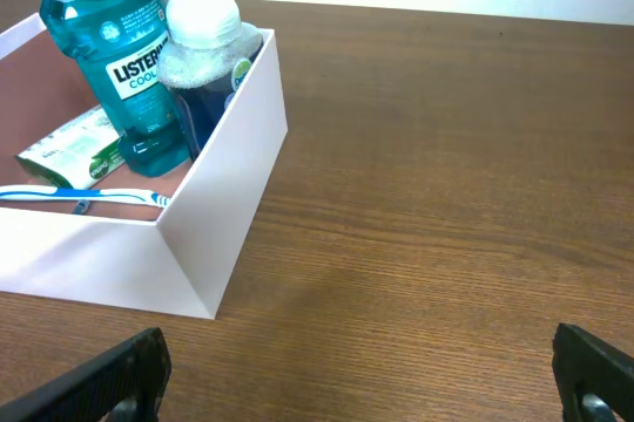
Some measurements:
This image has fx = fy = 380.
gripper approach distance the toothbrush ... 0.188 m.
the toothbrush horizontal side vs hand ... Left.
